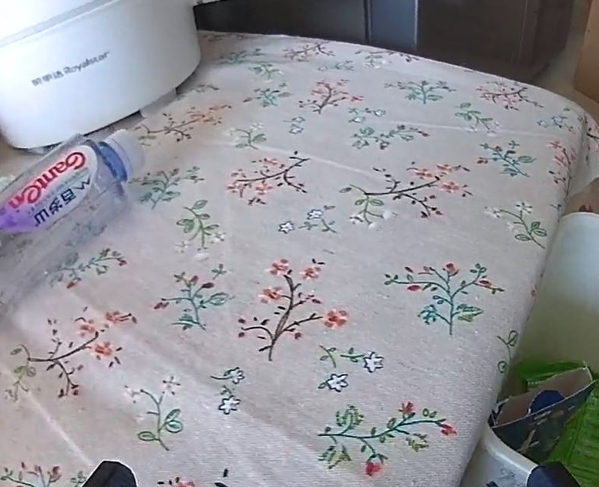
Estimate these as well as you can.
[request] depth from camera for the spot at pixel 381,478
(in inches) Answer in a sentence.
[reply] The spot at pixel 381,478 appears at a camera distance of 6.4 in.
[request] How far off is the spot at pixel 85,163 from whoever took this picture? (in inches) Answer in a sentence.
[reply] The spot at pixel 85,163 sits 10.1 in from the camera.
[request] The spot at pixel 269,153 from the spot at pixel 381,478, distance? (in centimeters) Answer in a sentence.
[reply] A string stretched from the spot at pixel 269,153 to the spot at pixel 381,478 would measure 22.9 cm.
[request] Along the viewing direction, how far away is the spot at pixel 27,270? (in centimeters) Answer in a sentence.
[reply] Looking through the camera, the spot at pixel 27,270 is about 26.0 cm away.
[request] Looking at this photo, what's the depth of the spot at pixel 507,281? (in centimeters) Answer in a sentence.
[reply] From where the picture was taken, the spot at pixel 507,281 is about 22.4 cm away.
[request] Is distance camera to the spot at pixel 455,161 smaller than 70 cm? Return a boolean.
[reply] True
